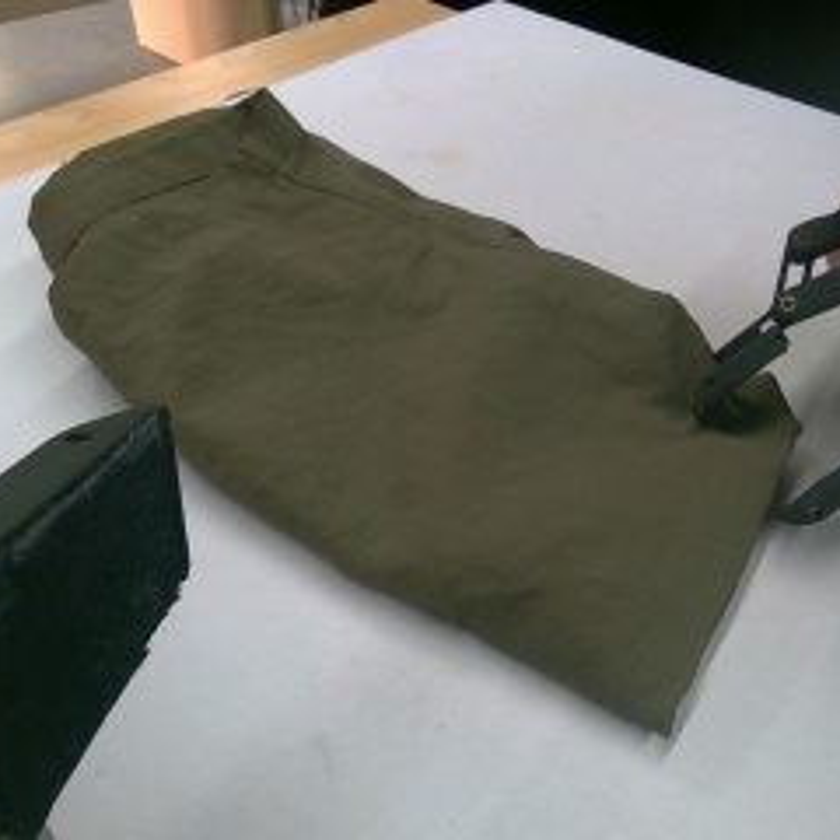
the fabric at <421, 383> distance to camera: 26.1 centimeters.
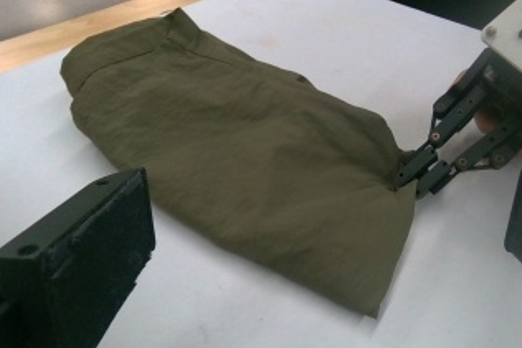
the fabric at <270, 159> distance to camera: 24.5 centimeters.
